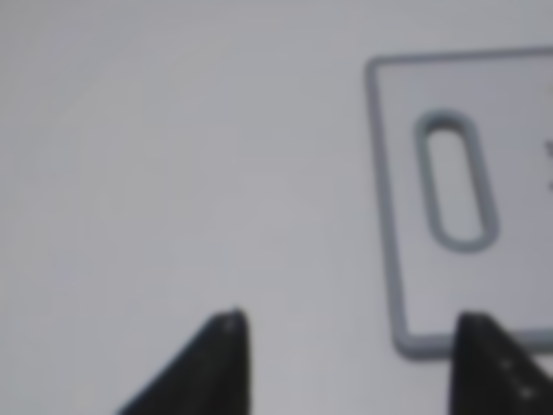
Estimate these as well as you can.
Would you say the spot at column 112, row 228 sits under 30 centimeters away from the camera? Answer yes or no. no
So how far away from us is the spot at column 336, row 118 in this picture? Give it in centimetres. 48.5 centimeters
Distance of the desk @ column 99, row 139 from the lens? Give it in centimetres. 49.8 centimeters
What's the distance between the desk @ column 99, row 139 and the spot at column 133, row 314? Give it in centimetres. 14.4 centimeters
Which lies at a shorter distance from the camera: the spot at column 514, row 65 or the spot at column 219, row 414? the spot at column 219, row 414
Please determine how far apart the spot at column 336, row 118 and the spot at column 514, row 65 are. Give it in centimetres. 13.2 centimeters
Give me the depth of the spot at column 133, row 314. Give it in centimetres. 40.8 centimeters
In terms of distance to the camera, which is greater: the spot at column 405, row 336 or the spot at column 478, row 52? the spot at column 478, row 52
